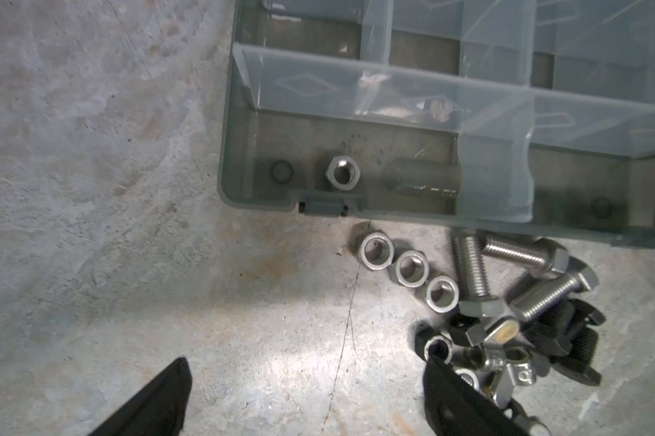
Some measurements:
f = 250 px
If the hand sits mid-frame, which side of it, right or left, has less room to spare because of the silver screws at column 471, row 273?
right
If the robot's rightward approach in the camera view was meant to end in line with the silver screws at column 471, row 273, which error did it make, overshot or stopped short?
stopped short
